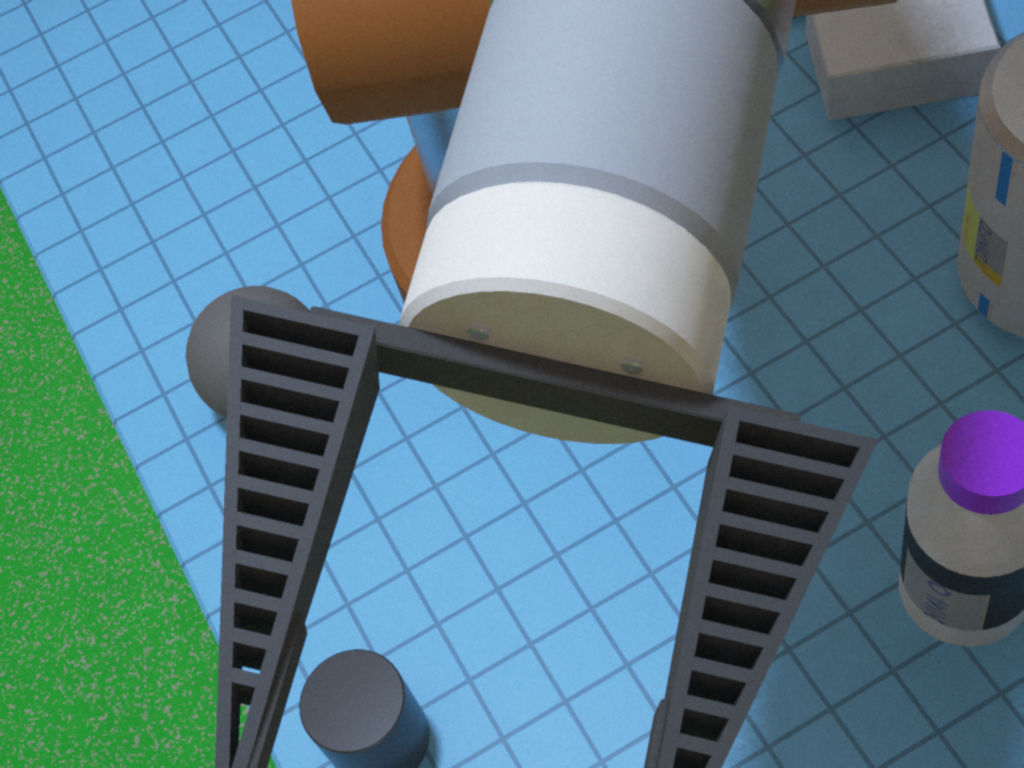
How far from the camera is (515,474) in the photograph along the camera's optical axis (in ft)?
2.07

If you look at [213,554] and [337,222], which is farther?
[337,222]

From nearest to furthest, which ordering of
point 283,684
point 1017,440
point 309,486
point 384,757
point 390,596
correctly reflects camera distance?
1. point 283,684
2. point 309,486
3. point 1017,440
4. point 384,757
5. point 390,596

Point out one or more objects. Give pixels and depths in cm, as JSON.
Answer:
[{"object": "cylinder", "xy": [363, 713], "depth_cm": 54.5}]

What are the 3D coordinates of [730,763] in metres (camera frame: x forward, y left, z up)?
(0.559, -0.077, -0.133)

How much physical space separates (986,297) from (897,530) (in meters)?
0.10

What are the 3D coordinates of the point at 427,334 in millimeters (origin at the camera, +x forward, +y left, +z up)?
(350, 19, 11)

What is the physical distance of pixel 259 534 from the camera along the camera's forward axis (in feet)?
1.07

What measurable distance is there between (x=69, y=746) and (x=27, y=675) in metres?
0.09

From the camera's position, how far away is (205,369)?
24.58 inches

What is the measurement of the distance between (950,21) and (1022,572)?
0.877 ft

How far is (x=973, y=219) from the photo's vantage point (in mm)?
596

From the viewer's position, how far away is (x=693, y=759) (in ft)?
1.03

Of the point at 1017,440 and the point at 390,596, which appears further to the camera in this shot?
the point at 390,596

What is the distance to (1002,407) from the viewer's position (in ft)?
2.01

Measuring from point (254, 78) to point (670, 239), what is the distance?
0.47m

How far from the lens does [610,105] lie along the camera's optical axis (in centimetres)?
34.4

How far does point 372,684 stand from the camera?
55.0cm
